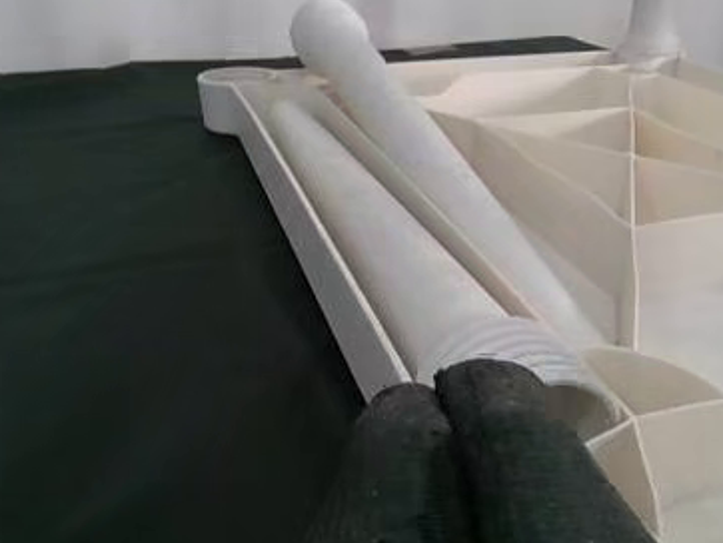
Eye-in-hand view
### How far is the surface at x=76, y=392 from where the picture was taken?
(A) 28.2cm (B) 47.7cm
A

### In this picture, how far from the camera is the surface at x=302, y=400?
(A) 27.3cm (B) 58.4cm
A

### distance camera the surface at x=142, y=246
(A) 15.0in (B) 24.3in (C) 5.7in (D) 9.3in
A

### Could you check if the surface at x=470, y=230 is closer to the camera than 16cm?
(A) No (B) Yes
A

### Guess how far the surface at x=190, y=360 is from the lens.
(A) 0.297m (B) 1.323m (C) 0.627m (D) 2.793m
A

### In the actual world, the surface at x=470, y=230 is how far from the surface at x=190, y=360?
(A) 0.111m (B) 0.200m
A

